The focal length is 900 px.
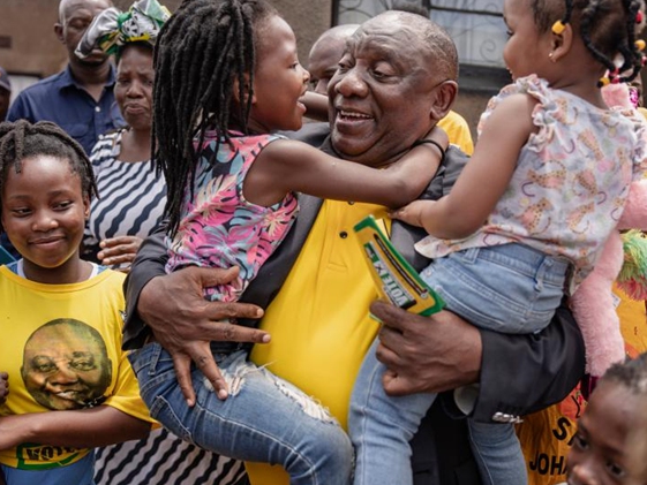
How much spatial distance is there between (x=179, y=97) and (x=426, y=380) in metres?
0.95

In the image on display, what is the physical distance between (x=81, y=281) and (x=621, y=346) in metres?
1.65

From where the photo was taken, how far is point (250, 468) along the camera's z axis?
87.9 inches

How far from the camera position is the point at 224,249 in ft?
7.16

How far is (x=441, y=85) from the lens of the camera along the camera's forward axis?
2306mm

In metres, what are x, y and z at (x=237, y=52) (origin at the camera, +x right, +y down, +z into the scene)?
(-0.21, -0.47, 2.24)

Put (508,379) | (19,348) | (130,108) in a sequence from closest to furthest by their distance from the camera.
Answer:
(508,379) < (19,348) < (130,108)

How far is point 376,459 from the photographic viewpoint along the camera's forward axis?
1990 mm

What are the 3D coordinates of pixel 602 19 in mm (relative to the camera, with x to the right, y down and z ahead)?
(628, -503, 2015)

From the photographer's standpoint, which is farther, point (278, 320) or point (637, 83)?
point (637, 83)

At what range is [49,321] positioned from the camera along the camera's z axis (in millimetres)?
2740

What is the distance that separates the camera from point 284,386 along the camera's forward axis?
2.07 meters

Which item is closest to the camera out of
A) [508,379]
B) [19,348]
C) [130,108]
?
[508,379]

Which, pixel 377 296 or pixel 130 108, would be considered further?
pixel 130 108

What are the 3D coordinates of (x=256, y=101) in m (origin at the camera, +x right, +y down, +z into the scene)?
(-0.17, -0.36, 2.31)

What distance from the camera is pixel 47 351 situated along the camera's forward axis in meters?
2.71

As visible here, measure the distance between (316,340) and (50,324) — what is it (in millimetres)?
1015

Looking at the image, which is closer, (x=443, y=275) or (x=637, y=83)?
(x=443, y=275)

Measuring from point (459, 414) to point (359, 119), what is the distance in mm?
770

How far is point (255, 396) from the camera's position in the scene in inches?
80.7

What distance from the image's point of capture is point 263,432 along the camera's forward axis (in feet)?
6.60

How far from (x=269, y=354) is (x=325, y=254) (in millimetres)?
284

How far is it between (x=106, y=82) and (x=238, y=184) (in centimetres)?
282
